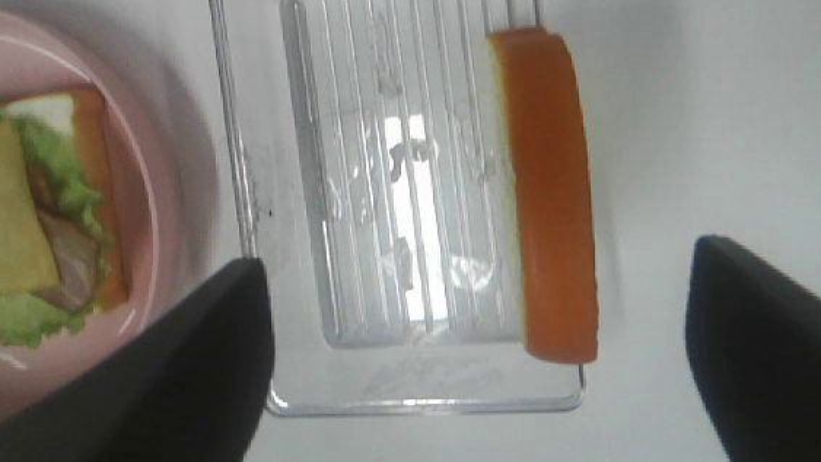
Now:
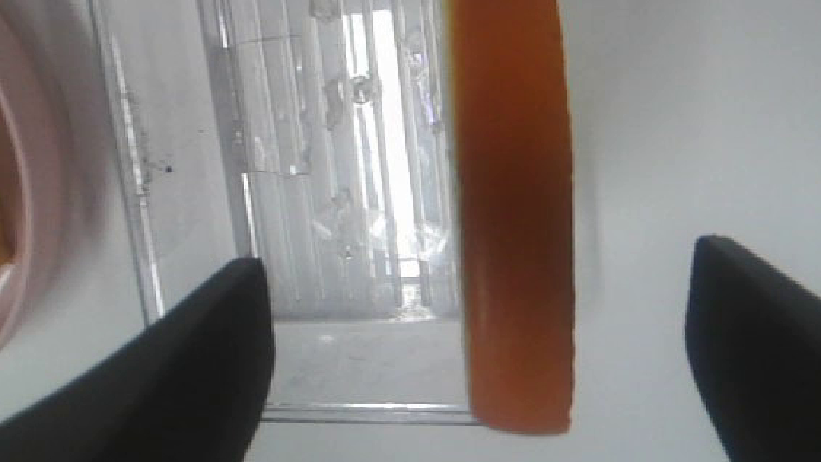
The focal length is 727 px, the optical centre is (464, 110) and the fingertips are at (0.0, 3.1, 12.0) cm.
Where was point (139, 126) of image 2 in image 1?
[251, 177]
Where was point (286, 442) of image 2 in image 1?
[363, 433]
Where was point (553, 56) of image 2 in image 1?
[572, 94]
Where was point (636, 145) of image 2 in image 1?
[644, 193]
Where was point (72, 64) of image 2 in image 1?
[188, 137]
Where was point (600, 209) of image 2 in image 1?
[618, 250]
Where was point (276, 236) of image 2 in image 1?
[349, 272]
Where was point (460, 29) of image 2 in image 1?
[508, 78]
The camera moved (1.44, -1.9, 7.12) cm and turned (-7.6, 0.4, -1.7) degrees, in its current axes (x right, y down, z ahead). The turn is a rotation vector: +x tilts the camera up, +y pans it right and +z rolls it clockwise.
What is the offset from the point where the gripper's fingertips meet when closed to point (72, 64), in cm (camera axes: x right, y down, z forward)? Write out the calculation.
Match in image 1: (188, 137)
Lens distortion: small
With the camera's turn undone = (188, 137) rotated by (7.6, -0.4, 1.7) degrees = (182, 32)
Parallax in x = 182 - 72 = 110 px
Pixels from centre = 182 - 464 = -282 px
Depth = (focal length * move right - pixels from centre * move ahead) / parallax = (727 * 1.44 - (-282) * 7.12) / 110 = (1046.88 - (-2007.84)) / 110 = 3054.72 / 110 = 27.8 cm
Right of the camera ~ -14.8 cm
Down from the camera ~ -1.7 cm
Offset = (right, down, depth) - fingertips = (-14.8, -1.7, 27.8) - (0.0, 3.1, 12.0) = (-14.8, -4.8, 15.8) cm
Between the fingers? no
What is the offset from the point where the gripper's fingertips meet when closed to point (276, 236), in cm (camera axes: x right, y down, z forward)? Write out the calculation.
Match in image 1: (349, 272)
Lens distortion: small
With the camera's turn undone = (349, 272) rotated by (7.6, -0.4, 1.7) degrees = (343, 170)
Parallax in x = 343 - 276 = 67 px
Pixels from centre = 343 - 464 = -121 px
Depth = (focal length * move right - pixels from centre * move ahead) / parallax = (727 * 1.44 - (-121) * 7.12) / 67 = (1046.88 - (-861.52)) / 67 = 1908.4 / 67 = 28.5 cm
Right of the camera = (x - centre x) * depth / focal length = (276 - 464) * 28.5 / 727 = -7.4 cm
Down from the camera = (y - centre y) * depth / focal length = (236 - 110) * 28.5 / 727 = 4.9 cm
Offset = (right, down, depth) - fingertips = (-7.4, 4.9, 28.5) - (0.0, 3.1, 12.0) = (-7.4, 1.8, 16.5) cm
Between the fingers? no
